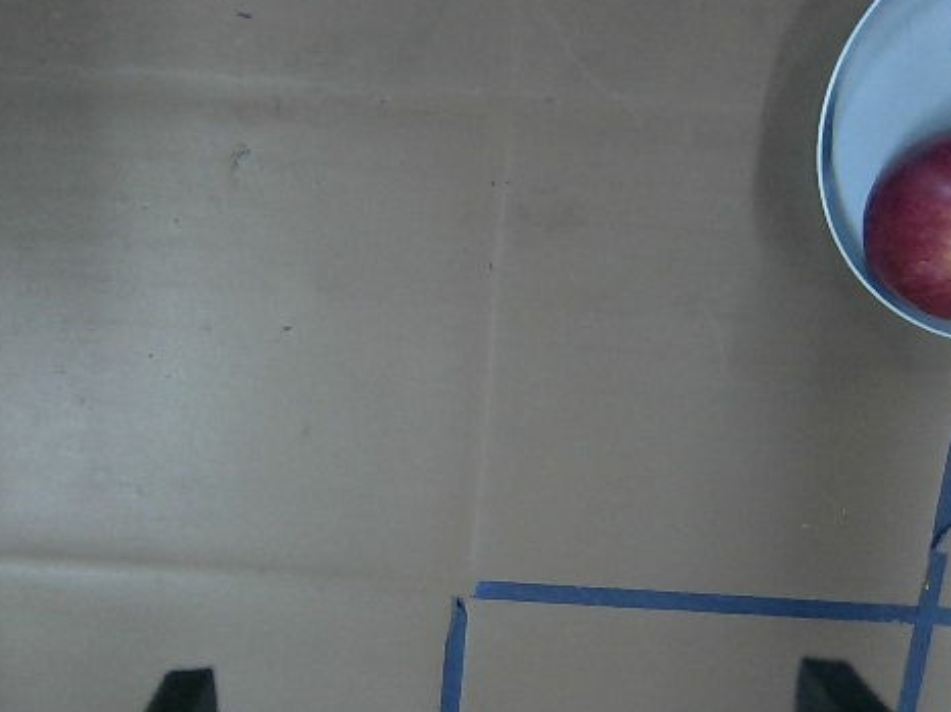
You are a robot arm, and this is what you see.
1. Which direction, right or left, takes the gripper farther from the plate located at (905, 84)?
Left.
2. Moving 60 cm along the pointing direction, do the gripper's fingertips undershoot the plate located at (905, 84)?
Nope.
